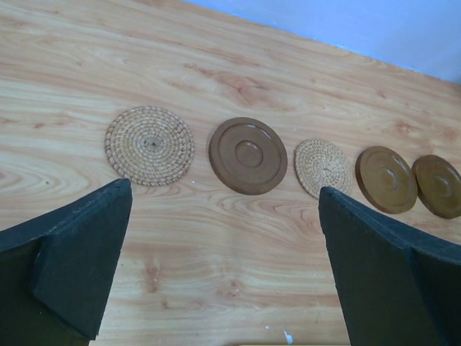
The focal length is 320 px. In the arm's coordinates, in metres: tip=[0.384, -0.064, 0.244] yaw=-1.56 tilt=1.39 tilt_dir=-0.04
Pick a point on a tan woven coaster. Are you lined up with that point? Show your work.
Tan woven coaster: at (150, 146)
Where the gripper would land, going straight down: (155, 268)
Gap right in the image: about -0.027 m
Gap up in the image: about 0.138 m
Image right, in the arm's axes = (cos(yaw), sin(yaw)) = (cos(-1.56), sin(-1.56)) = (0.011, -1.000)
Image up, in the arm's axes = (-sin(yaw), cos(yaw)) = (1.000, 0.011)
Move = gap right * image right + gap up * image up = -0.027 * (0.011, -1.000) + 0.138 * (1.000, 0.011) = (0.138, 0.029) m
Goal = tip + move = (0.384, -0.064) + (0.138, 0.029) = (0.522, -0.035) m
Length of the move = sqrt(0.138^2 + 0.029^2) = 0.141 m
Lined up (within 0.02 m)? 0.141 >= 0.02, so no
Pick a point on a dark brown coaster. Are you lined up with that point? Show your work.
Dark brown coaster: at (249, 160)
Where the gripper would land, going straight down: (155, 268)
Gap right in the image: about 0.103 m
Gap up in the image: about 0.144 m
Image right, in the arm's axes = (cos(yaw), sin(yaw)) = (cos(-1.56), sin(-1.56)) = (0.011, -1.000)
Image up, in the arm's axes = (-sin(yaw), cos(yaw)) = (1.000, 0.011)
Move = gap right * image right + gap up * image up = 0.103 * (0.011, -1.000) + 0.144 * (1.000, 0.011) = (0.145, -0.101) m
Goal = tip + move = (0.384, -0.064) + (0.145, -0.101) = (0.529, -0.165) m
Length of the move = sqrt(0.145^2 + (-0.101)^2) = 0.177 m
Lined up (within 0.02 m)? 0.177 >= 0.02, so no
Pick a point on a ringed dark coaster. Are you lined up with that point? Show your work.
Ringed dark coaster: at (384, 176)
Where the gripper would land, going straight down: (155, 268)
Gap right in the image: about 0.330 m
Gap up in the image: about 0.159 m
Image right, in the arm's axes = (cos(yaw), sin(yaw)) = (cos(-1.56), sin(-1.56)) = (0.011, -1.000)
Image up, in the arm's axes = (-sin(yaw), cos(yaw)) = (1.000, 0.011)
Move = gap right * image right + gap up * image up = 0.330 * (0.011, -1.000) + 0.159 * (1.000, 0.011) = (0.163, -0.328) m
Goal = tip + move = (0.384, -0.064) + (0.163, -0.328) = (0.547, -0.392) m
Length of the move = sqrt(0.163^2 + (-0.328)^2) = 0.366 m
Lined up (within 0.02 m)? 0.366 >= 0.02, so no
